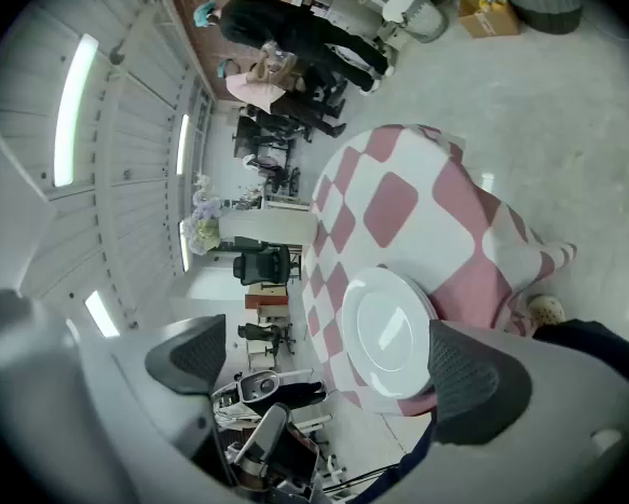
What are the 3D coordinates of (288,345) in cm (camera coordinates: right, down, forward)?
(-62.0, 220.5, 354.1)

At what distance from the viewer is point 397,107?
33.15 inches

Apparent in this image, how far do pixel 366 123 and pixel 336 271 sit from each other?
5.038ft

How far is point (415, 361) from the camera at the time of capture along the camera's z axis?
12.1 cm

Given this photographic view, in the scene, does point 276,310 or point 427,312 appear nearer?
point 427,312

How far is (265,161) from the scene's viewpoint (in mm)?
3004

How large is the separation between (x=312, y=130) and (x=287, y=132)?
45.7 centimetres

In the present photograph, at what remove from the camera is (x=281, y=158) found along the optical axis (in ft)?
14.534

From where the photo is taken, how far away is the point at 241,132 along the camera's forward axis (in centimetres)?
372.3

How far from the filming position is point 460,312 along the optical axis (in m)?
0.100

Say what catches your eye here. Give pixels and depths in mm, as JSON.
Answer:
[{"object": "plates", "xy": [386, 334], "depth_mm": 164}]

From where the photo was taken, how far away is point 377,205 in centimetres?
20.0

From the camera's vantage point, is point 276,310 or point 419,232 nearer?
point 419,232

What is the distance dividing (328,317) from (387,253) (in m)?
0.210

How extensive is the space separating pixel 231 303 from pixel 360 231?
3.873 metres

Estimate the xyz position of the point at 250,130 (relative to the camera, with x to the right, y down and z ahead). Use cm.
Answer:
(-182.9, -339.0, 375.3)

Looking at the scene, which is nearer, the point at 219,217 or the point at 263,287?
the point at 219,217

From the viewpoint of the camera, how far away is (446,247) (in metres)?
0.115
